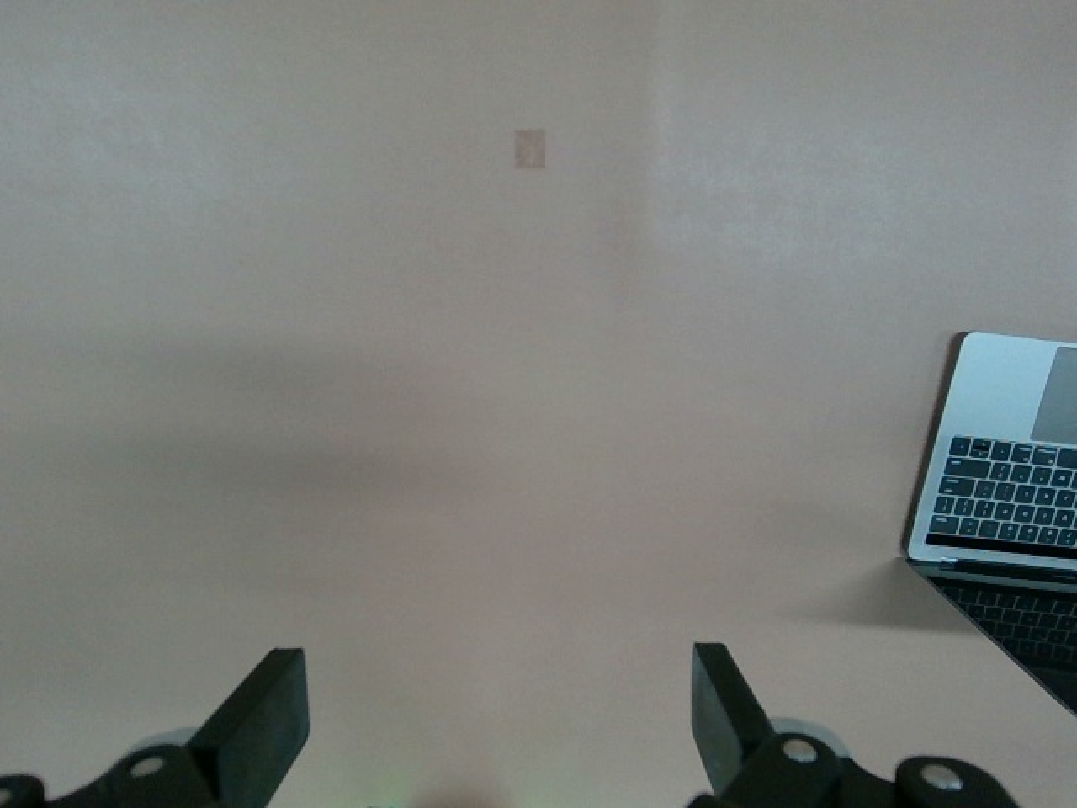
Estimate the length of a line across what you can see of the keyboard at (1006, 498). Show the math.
Real size ≈ 9.2 cm
Opposite edges: (1002, 540), (1013, 443)
Size in the image = sqrt((1013 - 1002)^2 + (540 - 443)^2) = 98 px
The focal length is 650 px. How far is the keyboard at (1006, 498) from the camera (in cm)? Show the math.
Distance = focal length * real size / size in the image = 650 * 9.2 / 98 = 61.0 cm
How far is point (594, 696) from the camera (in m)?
0.628
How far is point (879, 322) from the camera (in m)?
0.552
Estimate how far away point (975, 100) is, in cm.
51.4
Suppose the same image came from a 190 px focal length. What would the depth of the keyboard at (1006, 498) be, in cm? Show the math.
Distance = focal length * real size / size in the image = 190 * 9.2 / 98 = 17.8 cm
